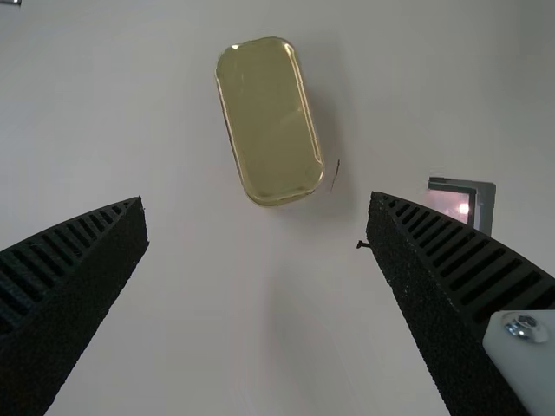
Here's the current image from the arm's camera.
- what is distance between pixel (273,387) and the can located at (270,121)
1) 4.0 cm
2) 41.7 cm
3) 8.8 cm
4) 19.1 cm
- 4) 19.1 cm
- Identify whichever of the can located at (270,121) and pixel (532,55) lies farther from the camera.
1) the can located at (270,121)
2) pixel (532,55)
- 2) pixel (532,55)
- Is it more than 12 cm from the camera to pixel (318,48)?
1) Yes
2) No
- 1) Yes
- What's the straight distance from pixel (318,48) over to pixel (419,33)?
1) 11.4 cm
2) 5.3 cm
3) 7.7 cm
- 3) 7.7 cm
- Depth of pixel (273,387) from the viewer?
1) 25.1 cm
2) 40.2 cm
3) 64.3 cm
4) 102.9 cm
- 1) 25.1 cm
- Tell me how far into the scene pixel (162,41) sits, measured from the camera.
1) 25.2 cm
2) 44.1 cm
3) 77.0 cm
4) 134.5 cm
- 1) 25.2 cm
